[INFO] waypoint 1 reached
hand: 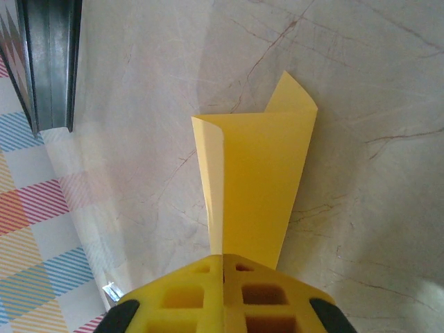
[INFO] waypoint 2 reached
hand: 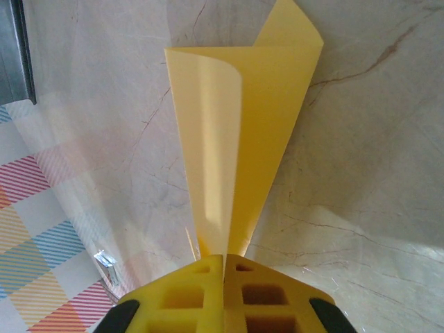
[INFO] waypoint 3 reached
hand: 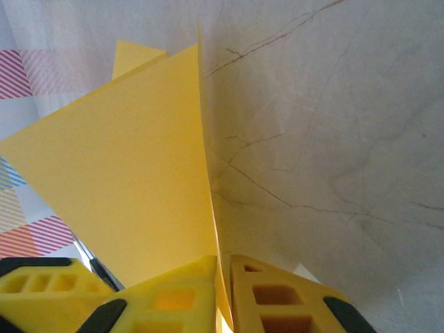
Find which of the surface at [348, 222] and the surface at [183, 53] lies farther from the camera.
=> I think the surface at [183, 53].
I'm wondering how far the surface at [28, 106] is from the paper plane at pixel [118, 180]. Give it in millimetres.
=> My estimate is 566 millimeters.
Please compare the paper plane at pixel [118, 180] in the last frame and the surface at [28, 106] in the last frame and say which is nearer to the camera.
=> The paper plane at pixel [118, 180] in the last frame, by the look of it.
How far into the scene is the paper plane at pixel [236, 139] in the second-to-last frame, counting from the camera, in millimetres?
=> Approximately 86 millimeters.
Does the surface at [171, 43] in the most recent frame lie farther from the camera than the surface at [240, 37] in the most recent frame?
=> Yes
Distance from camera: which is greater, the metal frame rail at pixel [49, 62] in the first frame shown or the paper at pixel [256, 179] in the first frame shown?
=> Looks like the metal frame rail.
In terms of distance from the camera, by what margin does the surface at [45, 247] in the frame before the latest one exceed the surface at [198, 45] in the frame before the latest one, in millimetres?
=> The surface at [45, 247] in the frame before the latest one sits 517 millimeters further back.
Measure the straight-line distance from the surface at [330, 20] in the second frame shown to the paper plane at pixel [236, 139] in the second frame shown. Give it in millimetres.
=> 41 millimeters or so.
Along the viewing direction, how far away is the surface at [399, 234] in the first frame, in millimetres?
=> Roughly 81 millimeters from the viewpoint.
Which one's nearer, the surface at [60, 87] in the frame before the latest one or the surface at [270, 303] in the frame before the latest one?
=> Pretty sure it's the surface at [270, 303] in the frame before the latest one.
